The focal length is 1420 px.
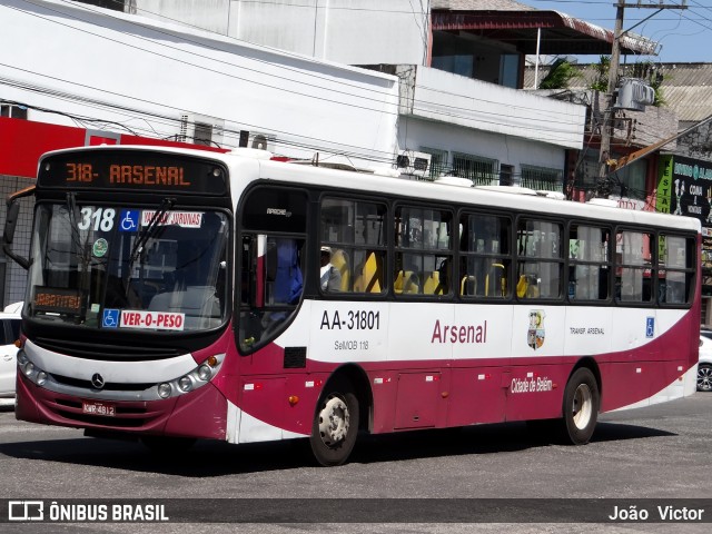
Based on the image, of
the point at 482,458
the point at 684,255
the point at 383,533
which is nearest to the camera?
the point at 383,533

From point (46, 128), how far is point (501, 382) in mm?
12099

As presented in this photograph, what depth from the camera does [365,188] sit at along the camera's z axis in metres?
14.4

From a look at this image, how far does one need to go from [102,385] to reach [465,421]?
15.7 ft

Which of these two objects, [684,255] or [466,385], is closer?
[466,385]

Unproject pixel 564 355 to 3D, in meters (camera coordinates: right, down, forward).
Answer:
(2.61, 1.10, 17.73)

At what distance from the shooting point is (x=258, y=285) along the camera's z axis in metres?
12.9

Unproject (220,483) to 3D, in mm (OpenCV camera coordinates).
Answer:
(-1161, 1859, 12195)

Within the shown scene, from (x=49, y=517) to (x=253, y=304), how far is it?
3.53 metres

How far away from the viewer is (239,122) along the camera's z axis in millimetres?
32031

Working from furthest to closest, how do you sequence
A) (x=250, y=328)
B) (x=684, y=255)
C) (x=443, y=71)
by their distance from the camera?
1. (x=443, y=71)
2. (x=684, y=255)
3. (x=250, y=328)

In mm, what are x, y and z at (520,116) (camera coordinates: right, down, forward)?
(4580, -4207, 39625)

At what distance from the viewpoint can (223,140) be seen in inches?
1246

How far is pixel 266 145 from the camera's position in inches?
1275

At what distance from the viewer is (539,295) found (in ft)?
56.5

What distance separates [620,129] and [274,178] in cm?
3215

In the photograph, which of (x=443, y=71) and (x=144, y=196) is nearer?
(x=144, y=196)

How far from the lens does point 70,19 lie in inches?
1106

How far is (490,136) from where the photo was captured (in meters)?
38.9

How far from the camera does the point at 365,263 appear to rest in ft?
47.2

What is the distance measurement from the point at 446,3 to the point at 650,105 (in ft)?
27.3

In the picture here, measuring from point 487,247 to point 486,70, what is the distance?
26724 millimetres
